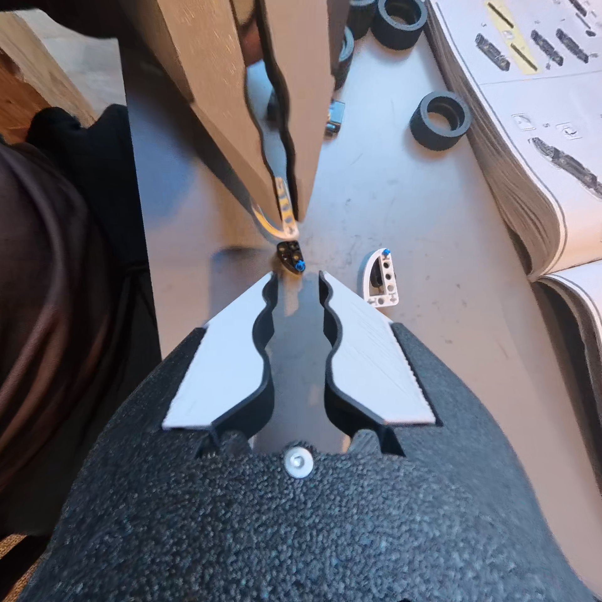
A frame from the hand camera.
- camera to the spot at (155, 234) distance pls
In millimeters, please. Number only.
= 171
- distance from camera to the spot at (393, 145) in millimeters? Number only.
= 201
- I'd like the distance from the camera to the spot at (150, 69). In millimeters, please. Number only.
= 190
- hey which is further back, the spot at (459, 477) or the spot at (455, 34)
= spot at (455, 34)
